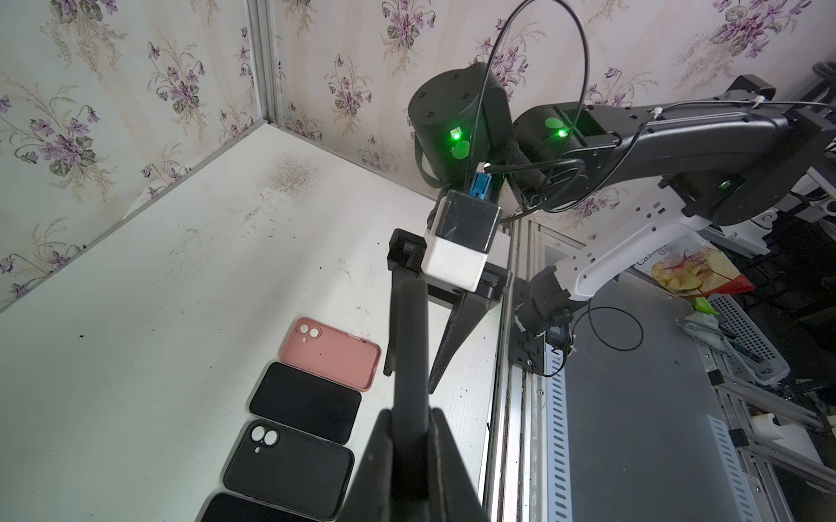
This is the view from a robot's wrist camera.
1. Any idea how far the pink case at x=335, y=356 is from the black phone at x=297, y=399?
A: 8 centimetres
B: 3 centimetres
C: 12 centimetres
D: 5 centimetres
A: 8 centimetres
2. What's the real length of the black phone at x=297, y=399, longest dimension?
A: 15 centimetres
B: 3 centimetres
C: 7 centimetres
A: 15 centimetres
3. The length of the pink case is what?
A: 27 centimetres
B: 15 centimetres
B: 15 centimetres
